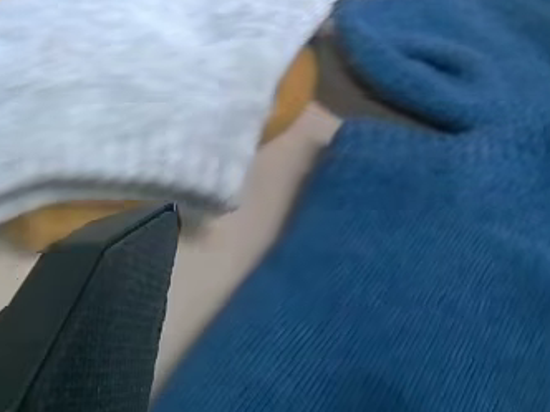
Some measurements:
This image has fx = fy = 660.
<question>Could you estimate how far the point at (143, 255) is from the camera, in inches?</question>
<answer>3.5 inches.</answer>
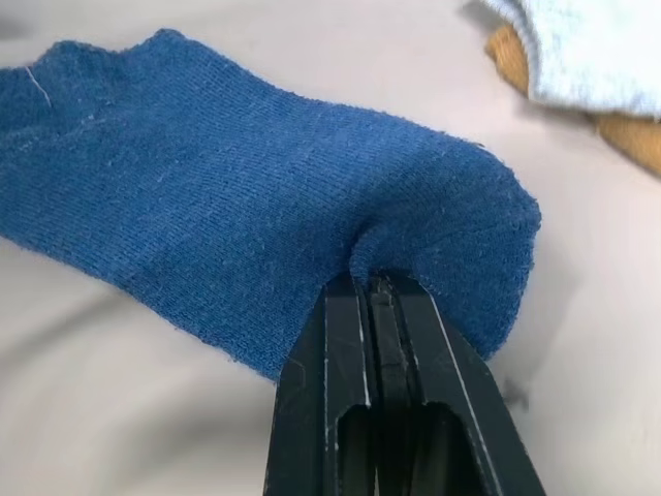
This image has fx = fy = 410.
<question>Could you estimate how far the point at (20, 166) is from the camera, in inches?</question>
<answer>4.2 inches.</answer>
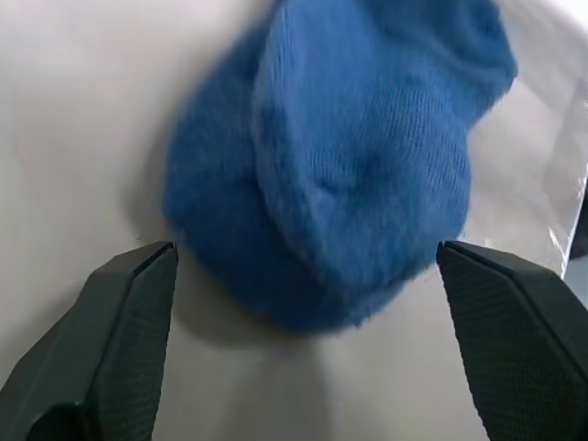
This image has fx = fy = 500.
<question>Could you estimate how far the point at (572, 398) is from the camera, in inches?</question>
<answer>2.5 inches.</answer>
